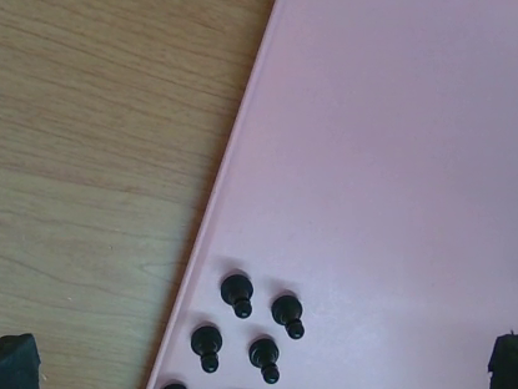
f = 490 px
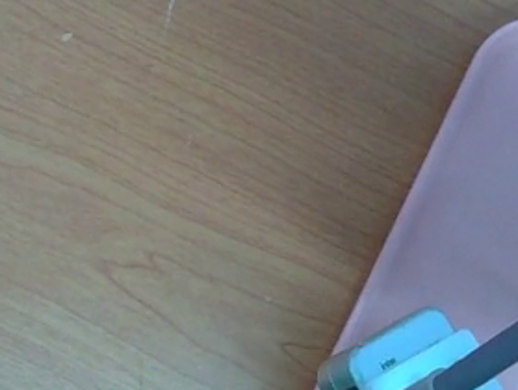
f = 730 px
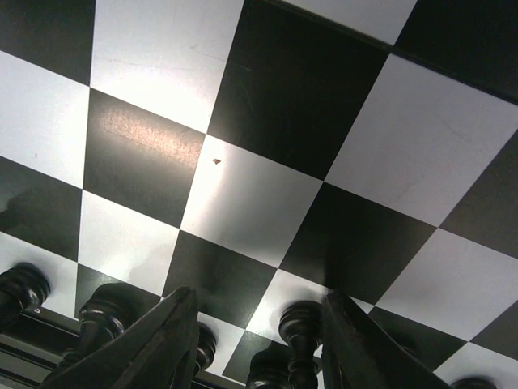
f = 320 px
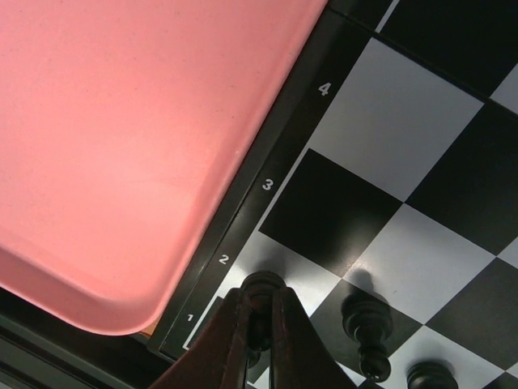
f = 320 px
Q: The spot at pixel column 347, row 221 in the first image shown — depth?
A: 0.243 m
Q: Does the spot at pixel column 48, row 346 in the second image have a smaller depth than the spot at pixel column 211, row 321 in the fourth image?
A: No
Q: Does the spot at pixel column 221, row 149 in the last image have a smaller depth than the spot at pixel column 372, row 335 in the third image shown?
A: No
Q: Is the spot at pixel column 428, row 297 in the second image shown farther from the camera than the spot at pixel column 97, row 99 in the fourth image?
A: Yes
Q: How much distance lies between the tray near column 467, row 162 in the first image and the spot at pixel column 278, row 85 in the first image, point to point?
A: 0.106 m
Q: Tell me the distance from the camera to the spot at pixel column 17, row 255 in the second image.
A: 0.310 m
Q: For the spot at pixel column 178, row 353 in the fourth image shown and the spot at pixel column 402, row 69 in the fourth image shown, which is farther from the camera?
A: The spot at pixel column 178, row 353 in the fourth image shown
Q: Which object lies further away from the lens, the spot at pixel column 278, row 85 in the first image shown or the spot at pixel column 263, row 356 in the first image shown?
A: The spot at pixel column 263, row 356 in the first image shown
